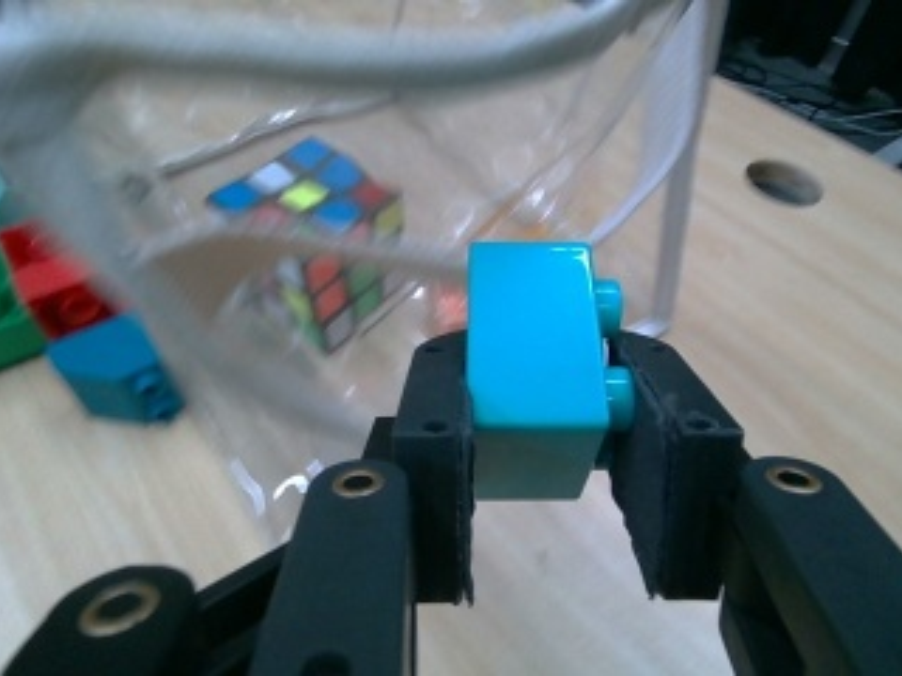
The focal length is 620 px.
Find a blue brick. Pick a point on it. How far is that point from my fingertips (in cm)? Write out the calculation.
Where the fingertips would meet: pixel (538, 373), depth ≈ 11.2 cm
Blue brick: pixel (105, 361), depth ≈ 21.7 cm
Ahead = object depth - fingertip depth = 21.7 - 11.2 = 10.5 cm
Right of the fingertips ≈ -14.6 cm
Down from the fingertips ≈ 0.2 cm
Distance = √(ahead² + right² + down²) = √(10.5² + (-14.6)² + 0.2²) = 18.0 cm
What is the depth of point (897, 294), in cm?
33.7
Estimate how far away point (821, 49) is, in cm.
203.5
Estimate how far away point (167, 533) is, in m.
0.212
